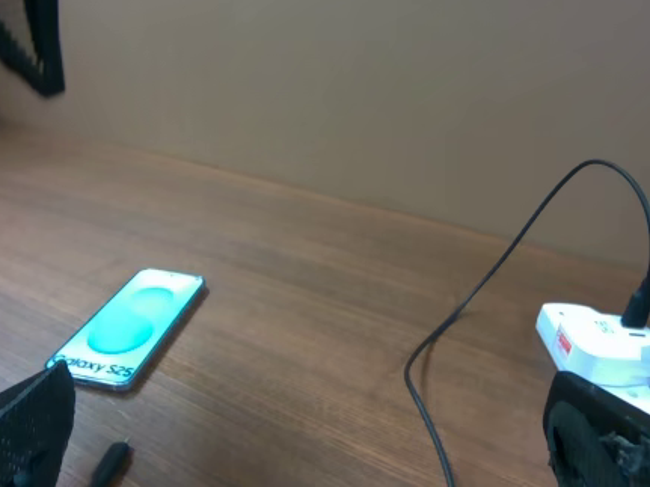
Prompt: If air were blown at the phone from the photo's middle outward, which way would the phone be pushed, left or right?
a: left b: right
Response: a

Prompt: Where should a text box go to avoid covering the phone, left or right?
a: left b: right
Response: b

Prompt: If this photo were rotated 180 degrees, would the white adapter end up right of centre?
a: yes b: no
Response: b

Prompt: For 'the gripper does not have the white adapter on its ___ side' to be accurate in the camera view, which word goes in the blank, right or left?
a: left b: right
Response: a

